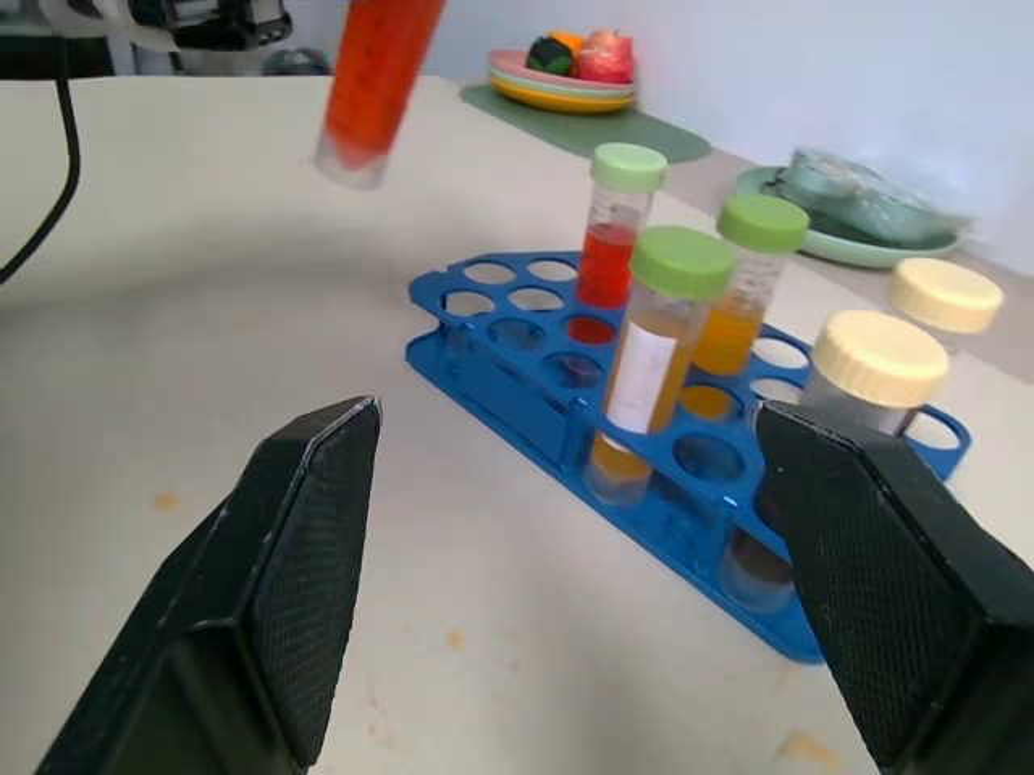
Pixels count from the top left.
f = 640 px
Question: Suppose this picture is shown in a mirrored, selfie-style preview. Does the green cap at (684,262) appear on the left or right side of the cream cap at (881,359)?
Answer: right

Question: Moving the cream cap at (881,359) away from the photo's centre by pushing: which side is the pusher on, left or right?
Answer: left

